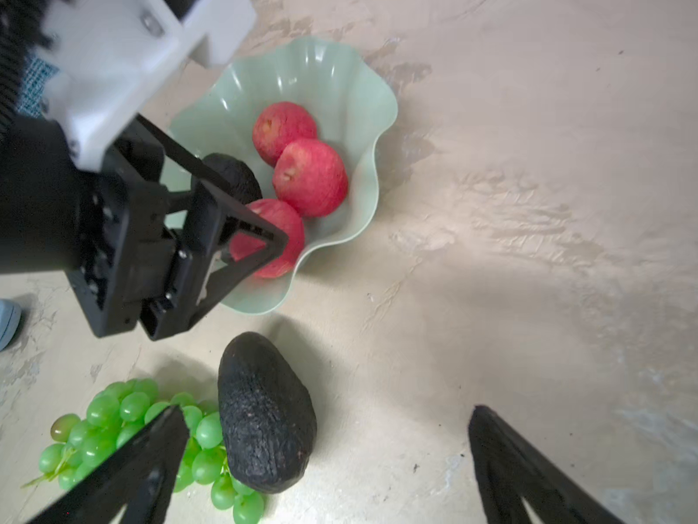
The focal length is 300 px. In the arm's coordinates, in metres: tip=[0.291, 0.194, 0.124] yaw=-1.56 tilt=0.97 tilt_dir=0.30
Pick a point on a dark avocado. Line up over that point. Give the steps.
Dark avocado: at (268, 421)
Spot straight below the gripper: (390, 417)
Error right in the image ≈ -0.059 m
Error up in the image ≈ 0.000 m
Image right, in the arm's axes = (cos(yaw), sin(yaw)) = (cos(-1.56), sin(-1.56)) = (0.011, -1.000)
Image up, in the arm's axes = (-sin(yaw), cos(yaw)) = (1.000, 0.011)
Move = error right × image right + error up × image up = -0.059 × (0.011, -1.000) + 0.000 × (1.000, 0.011) = (-0.001, 0.059) m
Target = tip + move = (0.291, 0.194) + (-0.001, 0.059) = (0.290, 0.253) m
Length of the move = √((-0.001)² + 0.059²) = 0.059 m
Lined up before moving (within 0.02 m)? 0.059 ≥ 0.02, so no
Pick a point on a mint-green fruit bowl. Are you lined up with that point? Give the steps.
Mint-green fruit bowl: at (315, 73)
Spot straight below the gripper: (390, 417)
Error right in the image ≈ -0.029 m
Error up in the image ≈ 0.252 m
Image right, in the arm's axes = (cos(yaw), sin(yaw)) = (cos(-1.56), sin(-1.56)) = (0.011, -1.000)
Image up, in the arm's axes = (-sin(yaw), cos(yaw)) = (1.000, 0.011)
Move = error right × image right + error up × image up = -0.029 × (0.011, -1.000) + 0.252 × (1.000, 0.011) = (0.252, 0.032) m
Target = tip + move = (0.291, 0.194) + (0.252, 0.032) = (0.543, 0.226) m
Length of the move = √(0.252² + 0.032²) = 0.254 m
Lined up (within 0.02 m)? 0.254 ≥ 0.02, so no
